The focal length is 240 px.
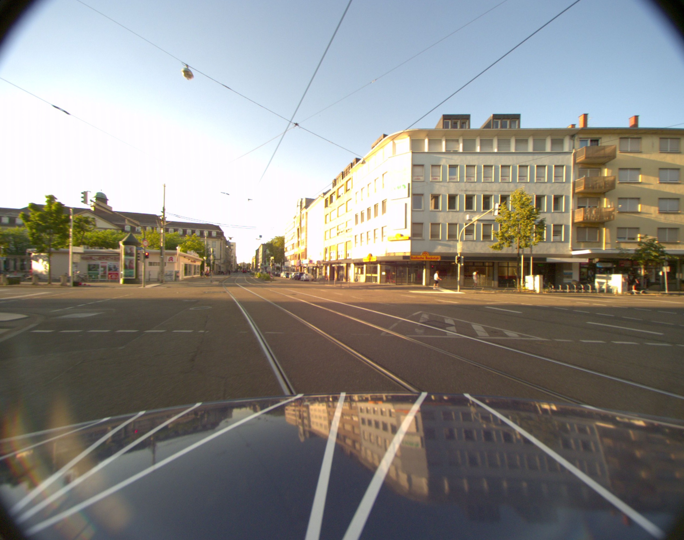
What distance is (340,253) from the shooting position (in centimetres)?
3611

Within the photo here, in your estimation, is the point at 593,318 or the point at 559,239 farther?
the point at 559,239

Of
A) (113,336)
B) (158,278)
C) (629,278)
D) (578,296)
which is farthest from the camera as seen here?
(158,278)

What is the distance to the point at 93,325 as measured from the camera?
7221mm

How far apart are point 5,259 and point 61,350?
5854cm

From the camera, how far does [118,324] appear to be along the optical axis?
7448mm

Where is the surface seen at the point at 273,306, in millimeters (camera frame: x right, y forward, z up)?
(-3235, 11110, -1578)

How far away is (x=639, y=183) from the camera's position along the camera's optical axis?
2468 cm

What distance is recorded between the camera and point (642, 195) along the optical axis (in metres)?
24.7

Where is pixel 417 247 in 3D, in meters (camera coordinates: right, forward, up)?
(7.77, 25.16, 2.66)

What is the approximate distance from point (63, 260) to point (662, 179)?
69764 millimetres

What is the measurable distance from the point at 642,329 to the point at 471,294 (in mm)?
12094

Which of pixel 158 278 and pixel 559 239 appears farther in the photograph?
pixel 158 278

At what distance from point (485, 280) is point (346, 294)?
1678 centimetres

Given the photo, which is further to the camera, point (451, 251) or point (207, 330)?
point (451, 251)

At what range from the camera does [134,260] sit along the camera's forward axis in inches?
983

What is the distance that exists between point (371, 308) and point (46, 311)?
1334cm

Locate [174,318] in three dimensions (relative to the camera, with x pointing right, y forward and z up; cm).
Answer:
(-587, 835, -158)

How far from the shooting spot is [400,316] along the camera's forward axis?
904 centimetres

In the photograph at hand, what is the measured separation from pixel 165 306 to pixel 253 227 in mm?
19850

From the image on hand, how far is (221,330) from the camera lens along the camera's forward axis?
6652 mm

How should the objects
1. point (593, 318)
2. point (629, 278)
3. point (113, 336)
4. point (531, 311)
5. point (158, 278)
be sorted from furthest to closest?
1. point (158, 278)
2. point (629, 278)
3. point (531, 311)
4. point (593, 318)
5. point (113, 336)

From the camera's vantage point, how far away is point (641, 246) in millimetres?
20988
